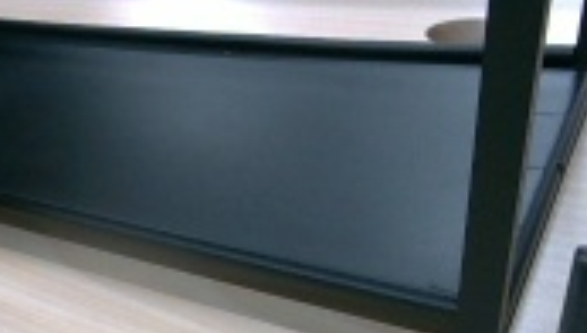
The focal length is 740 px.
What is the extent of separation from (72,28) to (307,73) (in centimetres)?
20.6

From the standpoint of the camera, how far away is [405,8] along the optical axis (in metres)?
0.617

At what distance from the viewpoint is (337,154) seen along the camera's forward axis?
0.376 m

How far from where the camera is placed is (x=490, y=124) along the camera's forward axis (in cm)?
22.1

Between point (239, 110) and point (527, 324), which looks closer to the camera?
point (527, 324)

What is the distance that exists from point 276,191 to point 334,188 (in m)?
0.026

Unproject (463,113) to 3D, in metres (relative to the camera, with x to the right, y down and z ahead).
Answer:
(0.083, -0.026, 0.409)

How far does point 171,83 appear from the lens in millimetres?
469

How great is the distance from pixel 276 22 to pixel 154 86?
16.8 centimetres

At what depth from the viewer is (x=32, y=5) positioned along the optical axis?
27.88 inches

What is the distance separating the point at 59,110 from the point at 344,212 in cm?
20.5

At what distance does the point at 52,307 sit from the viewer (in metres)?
0.286

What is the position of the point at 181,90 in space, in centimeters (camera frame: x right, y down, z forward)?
(-7.1, -4.8, 46.0)

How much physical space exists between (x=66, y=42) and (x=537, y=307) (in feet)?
1.317

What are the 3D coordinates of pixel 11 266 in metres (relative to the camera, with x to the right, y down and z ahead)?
(-0.126, 0.045, 0.313)

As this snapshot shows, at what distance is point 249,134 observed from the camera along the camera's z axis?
0.401 metres

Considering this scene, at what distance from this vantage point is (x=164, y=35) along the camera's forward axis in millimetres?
536

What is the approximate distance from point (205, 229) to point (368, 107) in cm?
14.3

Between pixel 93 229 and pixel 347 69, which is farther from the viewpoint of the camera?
pixel 347 69

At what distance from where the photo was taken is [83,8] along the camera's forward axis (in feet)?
2.221

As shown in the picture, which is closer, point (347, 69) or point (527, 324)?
point (527, 324)
